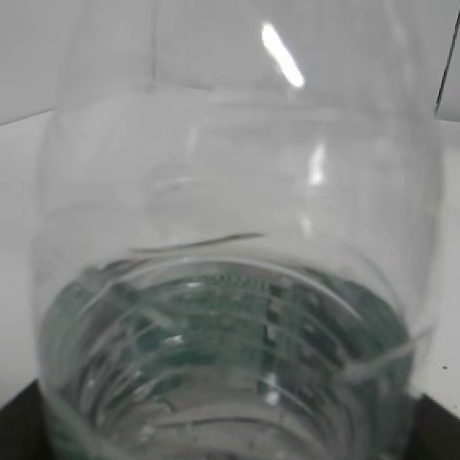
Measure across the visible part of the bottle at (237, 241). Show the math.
Real size ≈ 25.6 cm
Opposite edges: (35, 241), (438, 241)
Apparent size = 438 - 35 = 403 px
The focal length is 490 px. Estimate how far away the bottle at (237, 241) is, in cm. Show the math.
Depth = focal length × real size / apparent size = 490 × 25.6 / 403 = 31.1 cm
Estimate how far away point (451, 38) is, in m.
0.615
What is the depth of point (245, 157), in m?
0.445
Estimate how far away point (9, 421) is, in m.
0.081
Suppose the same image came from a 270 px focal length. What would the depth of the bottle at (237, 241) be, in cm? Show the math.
Depth = focal length × real size / apparent size = 270 × 25.6 / 403 = 17.2 cm
